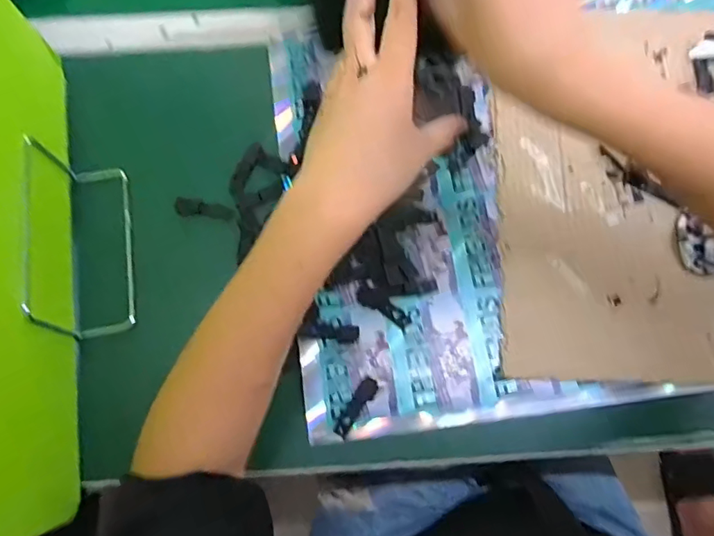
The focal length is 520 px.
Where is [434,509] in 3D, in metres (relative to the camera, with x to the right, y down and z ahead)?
(0.075, 0.235, 0.503)

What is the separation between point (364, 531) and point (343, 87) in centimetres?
40.5

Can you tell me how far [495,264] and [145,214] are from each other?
1.031ft

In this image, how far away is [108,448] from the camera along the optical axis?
0.41 m

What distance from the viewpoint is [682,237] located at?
1.479 ft

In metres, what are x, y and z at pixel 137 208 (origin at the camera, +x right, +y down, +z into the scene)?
(-0.197, -0.053, 0.463)

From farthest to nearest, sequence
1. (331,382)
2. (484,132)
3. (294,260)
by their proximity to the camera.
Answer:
(484,132)
(331,382)
(294,260)

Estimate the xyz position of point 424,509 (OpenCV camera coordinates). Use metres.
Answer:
(0.065, 0.233, 0.500)

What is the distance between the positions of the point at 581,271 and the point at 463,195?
0.12 m

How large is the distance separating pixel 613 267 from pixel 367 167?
26.3cm

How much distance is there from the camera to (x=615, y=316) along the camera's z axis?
440 mm

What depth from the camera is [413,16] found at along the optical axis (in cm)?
31.9

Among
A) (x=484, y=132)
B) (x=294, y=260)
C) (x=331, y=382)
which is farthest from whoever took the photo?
(x=484, y=132)

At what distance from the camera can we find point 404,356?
430 millimetres

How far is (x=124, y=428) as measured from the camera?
16.58 inches

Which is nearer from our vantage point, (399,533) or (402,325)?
(402,325)

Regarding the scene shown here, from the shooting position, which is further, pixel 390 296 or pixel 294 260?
pixel 390 296

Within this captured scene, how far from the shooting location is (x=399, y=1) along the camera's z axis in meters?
0.32

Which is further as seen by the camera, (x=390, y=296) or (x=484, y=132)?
(x=484, y=132)

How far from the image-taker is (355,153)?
0.32 metres

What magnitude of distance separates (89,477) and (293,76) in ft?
1.30

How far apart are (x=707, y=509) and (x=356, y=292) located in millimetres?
1042

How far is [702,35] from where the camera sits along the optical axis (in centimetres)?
51.9
